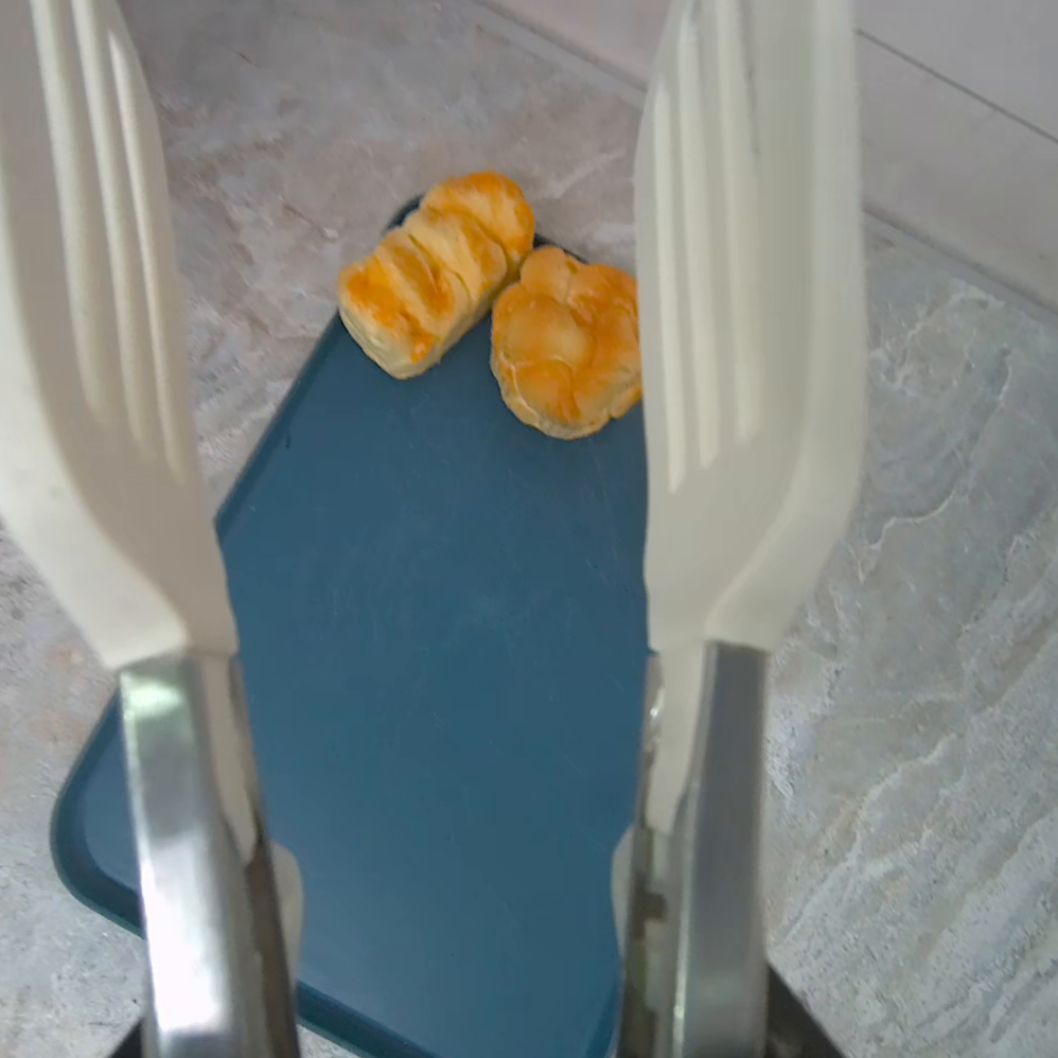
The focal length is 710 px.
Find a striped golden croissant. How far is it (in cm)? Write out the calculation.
Location: (436, 272)
Edges: (360, 343), (522, 194)
Size in the image = sqrt((522 - 360)^2 + (343 - 194)^2) = 220 px
Physical size ≈ 11.2 cm
Depth = focal length * physical size / size in the image = 710 * 11.2 / 220 = 36.1 cm
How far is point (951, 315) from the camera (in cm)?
45.7
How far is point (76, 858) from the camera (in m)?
0.317
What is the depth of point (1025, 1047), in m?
0.365
